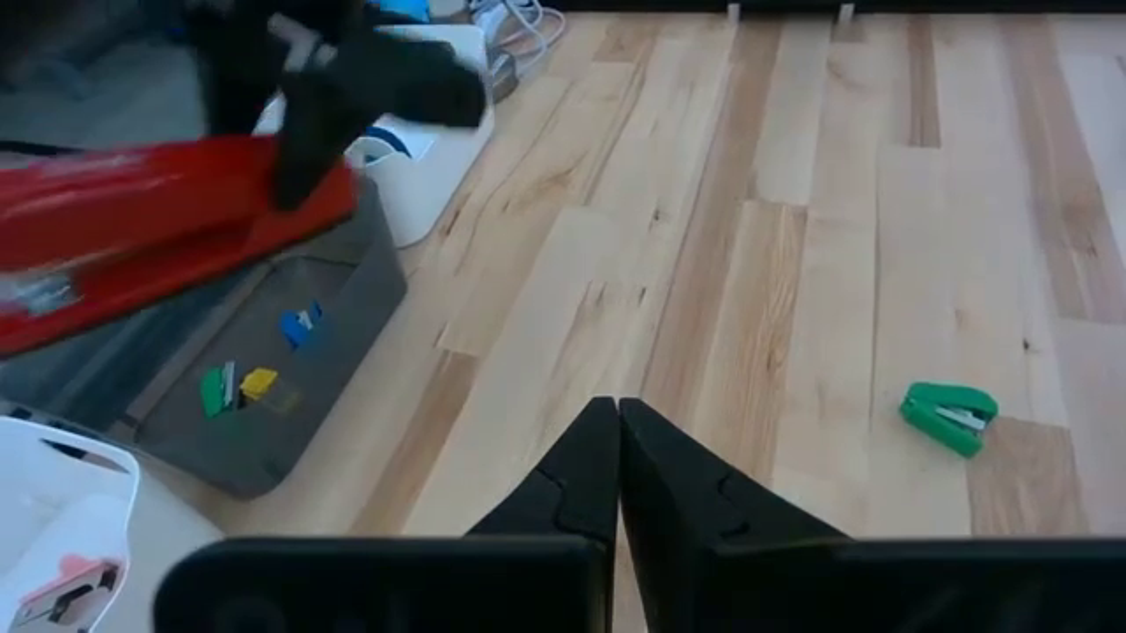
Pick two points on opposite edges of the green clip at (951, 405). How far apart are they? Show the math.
True size: about 2.8 cm
Opposite edges: (935, 438), (960, 388)
Size in the image = sqrt((960 - 935)^2 + (438 - 388)^2) = 56 px
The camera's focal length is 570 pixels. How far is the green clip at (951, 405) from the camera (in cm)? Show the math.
Depth = focal length * true size / size in the image = 570 * 2.8 / 56 = 28.5 cm
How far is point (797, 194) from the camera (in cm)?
41.0
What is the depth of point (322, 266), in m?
0.432
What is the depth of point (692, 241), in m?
0.396
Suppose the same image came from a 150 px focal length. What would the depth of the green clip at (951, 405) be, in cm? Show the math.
Depth = focal length * true size / size in the image = 150 * 2.8 / 56 = 7.5 cm
